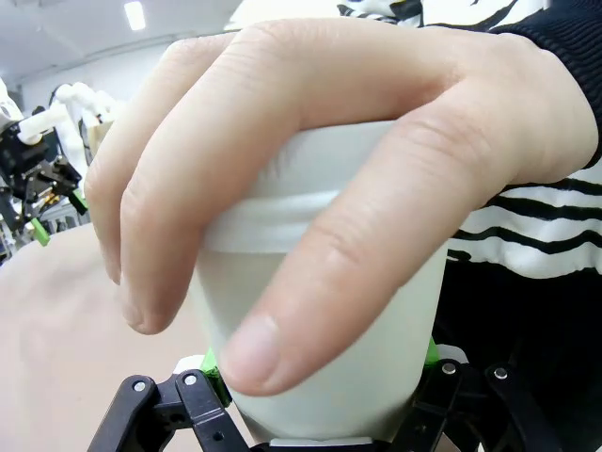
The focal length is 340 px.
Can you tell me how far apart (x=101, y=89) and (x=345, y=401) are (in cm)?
659.3

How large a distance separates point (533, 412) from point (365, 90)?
9.1 centimetres

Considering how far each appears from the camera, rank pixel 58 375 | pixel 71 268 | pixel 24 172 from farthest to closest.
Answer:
pixel 71 268 > pixel 24 172 > pixel 58 375

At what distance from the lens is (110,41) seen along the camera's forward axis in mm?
4251

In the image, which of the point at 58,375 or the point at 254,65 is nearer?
the point at 254,65

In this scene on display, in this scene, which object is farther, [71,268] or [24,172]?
[71,268]

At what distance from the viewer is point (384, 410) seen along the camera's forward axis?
0.089 meters

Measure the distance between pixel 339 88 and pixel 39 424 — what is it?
338mm

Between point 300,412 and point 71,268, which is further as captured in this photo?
point 71,268

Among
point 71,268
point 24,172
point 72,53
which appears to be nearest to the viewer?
point 24,172

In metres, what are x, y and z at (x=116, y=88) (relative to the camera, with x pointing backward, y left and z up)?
(-5.071, 3.279, 2.598)

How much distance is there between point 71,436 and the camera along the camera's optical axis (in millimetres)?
196

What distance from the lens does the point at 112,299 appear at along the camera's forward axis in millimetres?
398

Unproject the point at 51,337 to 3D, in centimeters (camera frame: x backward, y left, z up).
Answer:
(-32.6, 30.5, -12.5)

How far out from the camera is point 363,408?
0.277 ft

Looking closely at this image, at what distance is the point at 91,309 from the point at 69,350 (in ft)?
0.283

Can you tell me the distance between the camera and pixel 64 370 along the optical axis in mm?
271

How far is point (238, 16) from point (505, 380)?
21.307 ft

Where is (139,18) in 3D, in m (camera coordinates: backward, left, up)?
(-3.519, 2.132, 2.869)

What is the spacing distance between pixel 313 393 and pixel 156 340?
0.286 m

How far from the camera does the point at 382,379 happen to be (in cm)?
8.2

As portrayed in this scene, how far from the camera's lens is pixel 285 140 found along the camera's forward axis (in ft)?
0.207

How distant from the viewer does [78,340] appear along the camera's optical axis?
320 mm
